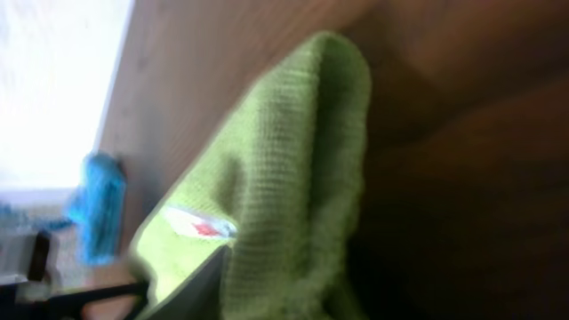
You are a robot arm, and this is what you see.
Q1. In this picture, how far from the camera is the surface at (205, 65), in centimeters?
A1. roughly 18.3 cm

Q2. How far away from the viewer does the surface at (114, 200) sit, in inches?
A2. roughly 16.0 in

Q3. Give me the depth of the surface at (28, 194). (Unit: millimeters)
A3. roughly 984 mm

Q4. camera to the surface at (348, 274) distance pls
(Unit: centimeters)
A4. roughly 7.3 cm

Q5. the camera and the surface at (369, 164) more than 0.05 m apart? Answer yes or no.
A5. yes

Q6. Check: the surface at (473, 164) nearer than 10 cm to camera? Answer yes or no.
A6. yes

